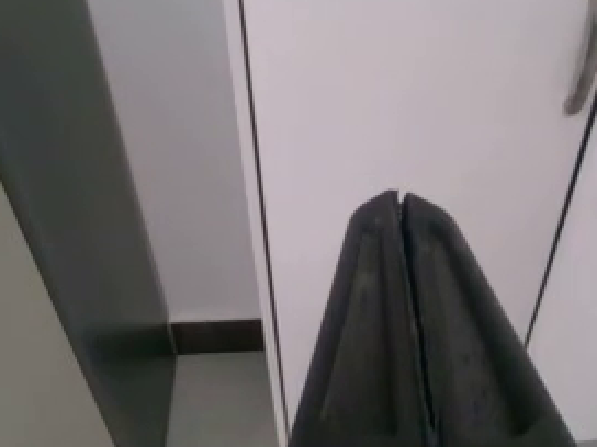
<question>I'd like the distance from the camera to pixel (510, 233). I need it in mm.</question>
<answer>Approximately 648 mm.</answer>
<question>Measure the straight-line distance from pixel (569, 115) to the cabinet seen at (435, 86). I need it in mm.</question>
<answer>Approximately 115 mm.</answer>
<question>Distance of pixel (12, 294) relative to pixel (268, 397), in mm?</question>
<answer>Approximately 546 mm.</answer>
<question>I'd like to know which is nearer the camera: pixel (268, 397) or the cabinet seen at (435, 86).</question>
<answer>The cabinet seen at (435, 86).</answer>
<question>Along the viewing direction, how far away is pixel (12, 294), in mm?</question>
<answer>Approximately 689 mm.</answer>
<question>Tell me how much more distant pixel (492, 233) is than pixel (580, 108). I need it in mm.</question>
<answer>Approximately 94 mm.</answer>
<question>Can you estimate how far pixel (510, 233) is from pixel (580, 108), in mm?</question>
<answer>Approximately 141 mm.</answer>
